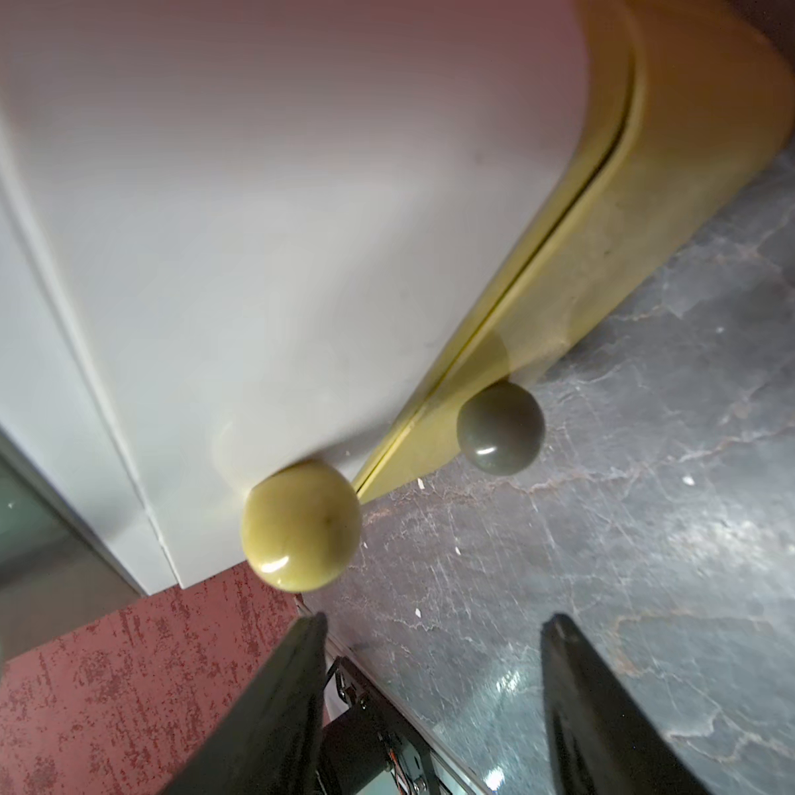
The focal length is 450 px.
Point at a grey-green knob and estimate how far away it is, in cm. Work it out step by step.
Pixel: (500, 426)
Opposite edges: (465, 455), (539, 406)
Apparent size = √((539 − 465)² + (455 − 406)²) = 89 px
Real size ≈ 2.7 cm
Distance = focal length × real size / apparent size = 450 × 2.7 / 89 = 13.7 cm
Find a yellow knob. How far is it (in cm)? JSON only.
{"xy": [299, 527], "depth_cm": 10.0}
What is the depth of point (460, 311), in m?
0.083
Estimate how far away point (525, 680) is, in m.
0.244
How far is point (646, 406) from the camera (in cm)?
14.5
